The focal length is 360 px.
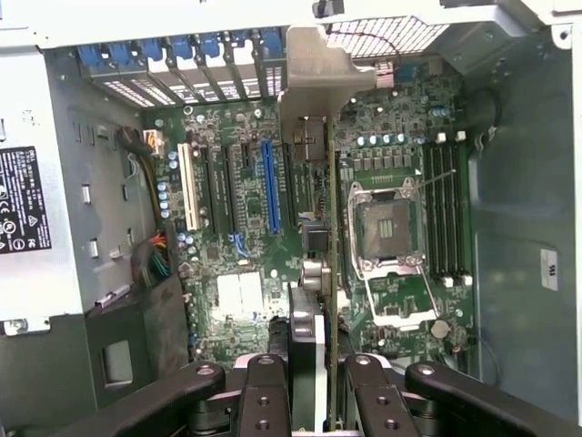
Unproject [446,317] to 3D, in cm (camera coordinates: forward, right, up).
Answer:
(38.5, 16.8, -10.2)

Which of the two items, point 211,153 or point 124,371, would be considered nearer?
point 124,371

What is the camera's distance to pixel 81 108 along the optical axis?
249 mm

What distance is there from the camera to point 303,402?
0.116 m

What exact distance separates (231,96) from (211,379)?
0.299 m

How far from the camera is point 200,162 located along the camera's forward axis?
0.362 m

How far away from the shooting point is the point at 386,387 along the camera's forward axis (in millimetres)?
89

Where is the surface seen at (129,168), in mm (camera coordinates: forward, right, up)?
(322, -145, 49)

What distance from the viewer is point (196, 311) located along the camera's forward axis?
37.7 centimetres

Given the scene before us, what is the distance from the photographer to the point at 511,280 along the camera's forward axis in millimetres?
314

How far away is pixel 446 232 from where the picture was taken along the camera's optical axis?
0.375 metres

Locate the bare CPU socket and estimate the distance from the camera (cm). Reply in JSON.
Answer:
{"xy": [386, 227], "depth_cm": 37.4}

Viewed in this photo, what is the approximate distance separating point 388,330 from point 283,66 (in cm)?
28.2

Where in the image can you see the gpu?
(332, 264)

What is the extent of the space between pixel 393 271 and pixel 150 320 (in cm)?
23.5

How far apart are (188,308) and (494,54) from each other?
0.357m

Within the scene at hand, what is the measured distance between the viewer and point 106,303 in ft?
0.829

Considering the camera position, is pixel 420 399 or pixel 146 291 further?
pixel 146 291

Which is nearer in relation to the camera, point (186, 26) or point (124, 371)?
point (186, 26)
